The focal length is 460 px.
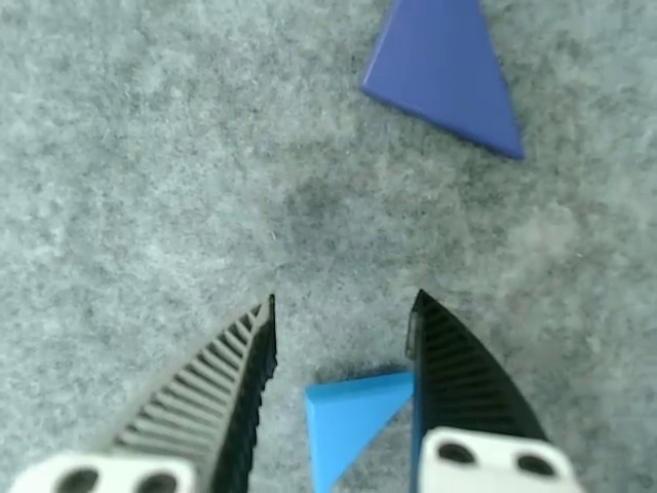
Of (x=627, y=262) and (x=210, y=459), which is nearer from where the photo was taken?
(x=210, y=459)

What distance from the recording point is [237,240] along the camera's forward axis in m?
0.134

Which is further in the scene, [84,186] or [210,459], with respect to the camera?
[84,186]

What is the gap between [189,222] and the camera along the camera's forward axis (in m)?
0.132

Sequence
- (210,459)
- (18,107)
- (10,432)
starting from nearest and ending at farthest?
(210,459)
(18,107)
(10,432)

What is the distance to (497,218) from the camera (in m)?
0.134

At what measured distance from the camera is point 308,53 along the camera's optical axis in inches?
4.90

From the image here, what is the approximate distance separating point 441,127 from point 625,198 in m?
0.059

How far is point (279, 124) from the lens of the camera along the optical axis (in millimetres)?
128

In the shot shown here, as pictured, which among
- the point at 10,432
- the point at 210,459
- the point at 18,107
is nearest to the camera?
the point at 210,459

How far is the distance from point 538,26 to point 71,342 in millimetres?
160

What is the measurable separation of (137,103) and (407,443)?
5.10 inches

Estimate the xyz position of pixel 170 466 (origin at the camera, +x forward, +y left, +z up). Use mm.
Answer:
(71, 24, -33)

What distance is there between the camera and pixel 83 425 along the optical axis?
0.480ft

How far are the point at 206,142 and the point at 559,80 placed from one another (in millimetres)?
98

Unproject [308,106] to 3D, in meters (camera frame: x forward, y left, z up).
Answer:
(0.127, 0.005, 0.039)

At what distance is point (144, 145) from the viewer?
12.8cm

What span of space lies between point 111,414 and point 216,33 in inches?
4.62

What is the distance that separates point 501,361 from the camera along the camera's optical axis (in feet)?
0.472

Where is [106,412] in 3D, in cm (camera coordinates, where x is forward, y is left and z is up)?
(14.5, 6.9, -5.1)

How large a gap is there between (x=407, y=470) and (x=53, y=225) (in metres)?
0.131

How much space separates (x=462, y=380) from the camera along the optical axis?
0.089 metres
